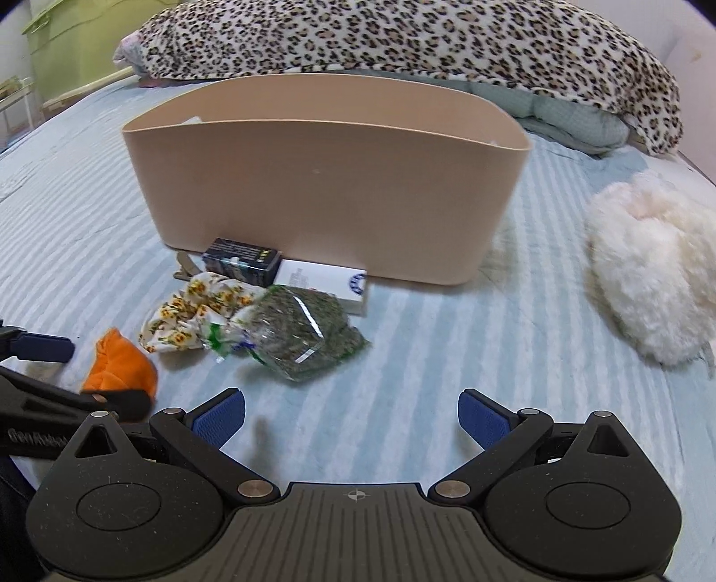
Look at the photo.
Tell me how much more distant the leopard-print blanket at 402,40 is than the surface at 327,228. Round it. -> The leopard-print blanket at 402,40 is farther by 11 inches.
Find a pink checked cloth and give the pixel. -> This image doesn't seem to have a pink checked cloth in it.
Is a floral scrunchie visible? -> yes
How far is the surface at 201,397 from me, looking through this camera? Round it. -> Roughly 7 inches.
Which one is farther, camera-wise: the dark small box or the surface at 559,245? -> The surface at 559,245.
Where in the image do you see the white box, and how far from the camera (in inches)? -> 326,281, 9 inches
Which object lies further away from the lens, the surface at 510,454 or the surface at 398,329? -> The more distant is the surface at 398,329.
